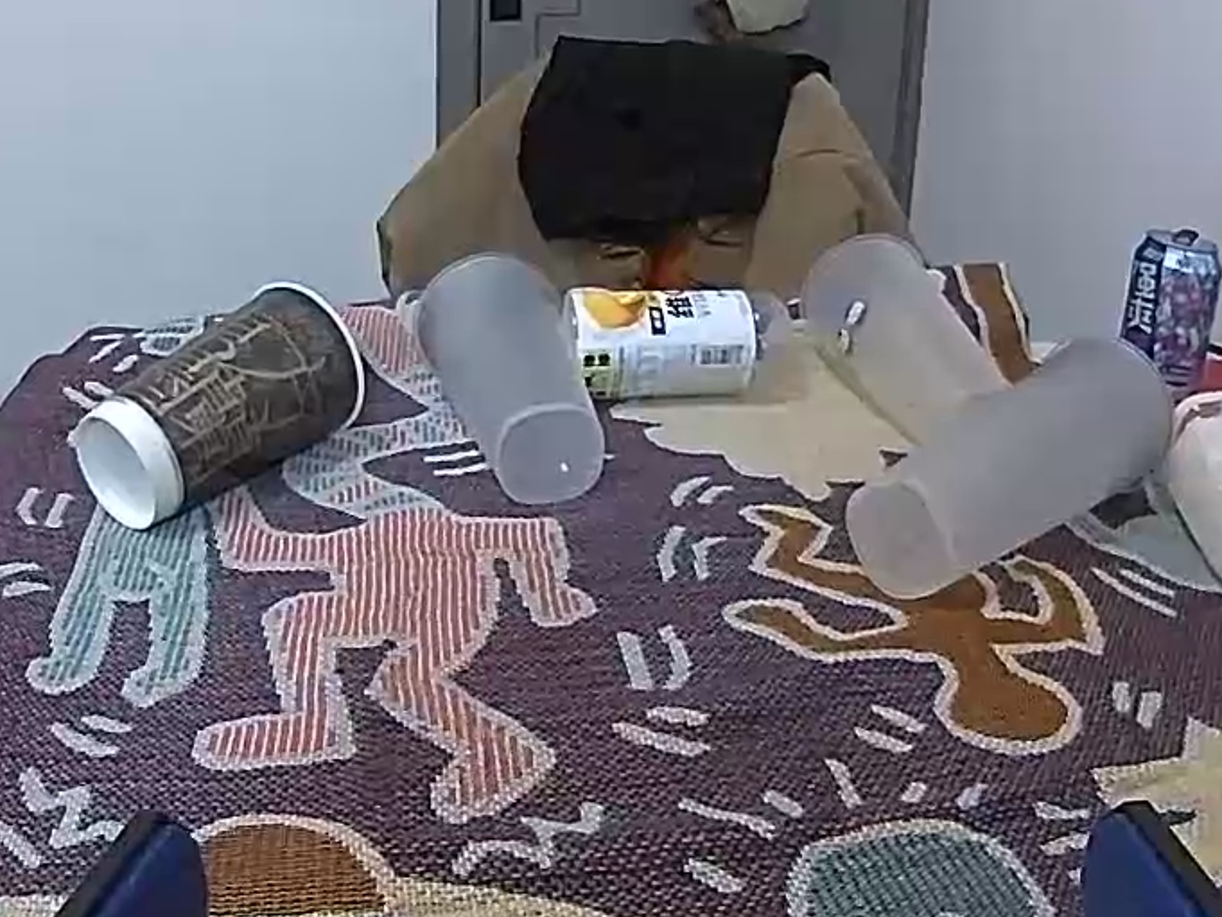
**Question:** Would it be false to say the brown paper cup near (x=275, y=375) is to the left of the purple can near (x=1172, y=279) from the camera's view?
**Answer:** no

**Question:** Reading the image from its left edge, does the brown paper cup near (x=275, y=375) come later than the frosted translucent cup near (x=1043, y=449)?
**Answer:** no

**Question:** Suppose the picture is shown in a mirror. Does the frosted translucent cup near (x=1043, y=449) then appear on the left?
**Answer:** yes

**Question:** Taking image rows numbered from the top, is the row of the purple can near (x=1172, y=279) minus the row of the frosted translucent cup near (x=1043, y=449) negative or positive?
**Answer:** negative

